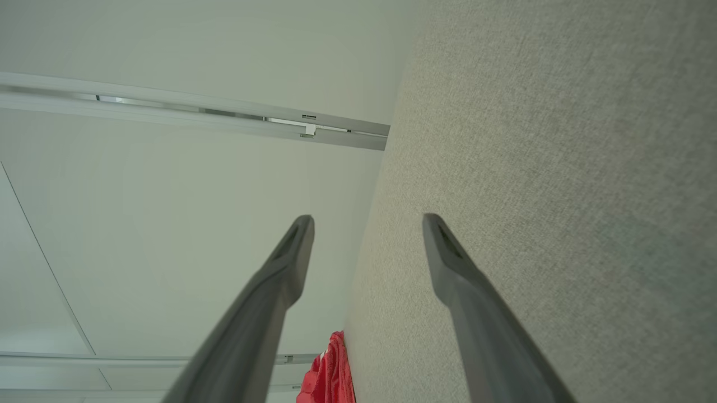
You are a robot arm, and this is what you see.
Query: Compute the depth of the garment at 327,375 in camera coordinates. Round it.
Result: About 49 cm from the camera.
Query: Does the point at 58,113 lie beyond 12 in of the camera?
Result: yep
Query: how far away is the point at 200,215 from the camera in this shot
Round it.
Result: About 74 cm.
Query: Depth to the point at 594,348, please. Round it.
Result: Roughly 12 cm.
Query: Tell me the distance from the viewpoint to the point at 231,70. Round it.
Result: About 60 cm from the camera.
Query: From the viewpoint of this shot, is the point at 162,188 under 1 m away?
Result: yep
